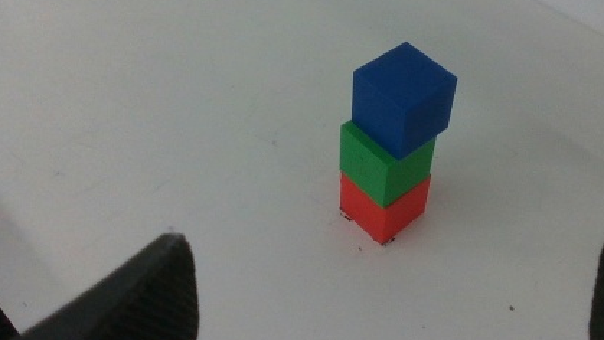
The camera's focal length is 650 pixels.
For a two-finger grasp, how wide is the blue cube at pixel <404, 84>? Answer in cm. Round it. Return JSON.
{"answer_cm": 7}

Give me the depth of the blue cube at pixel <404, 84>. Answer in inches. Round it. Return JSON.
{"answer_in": 17}

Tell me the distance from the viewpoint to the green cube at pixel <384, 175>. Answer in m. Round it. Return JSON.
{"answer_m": 0.45}

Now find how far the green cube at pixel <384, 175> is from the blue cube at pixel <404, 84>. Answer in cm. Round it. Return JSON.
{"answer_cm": 7}

